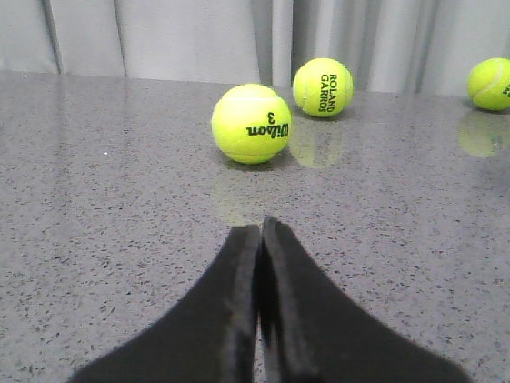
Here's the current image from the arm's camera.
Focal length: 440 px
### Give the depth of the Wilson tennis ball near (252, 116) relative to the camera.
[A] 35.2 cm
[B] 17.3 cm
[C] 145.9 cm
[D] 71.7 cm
A

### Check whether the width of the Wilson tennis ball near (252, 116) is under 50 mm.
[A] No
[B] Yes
A

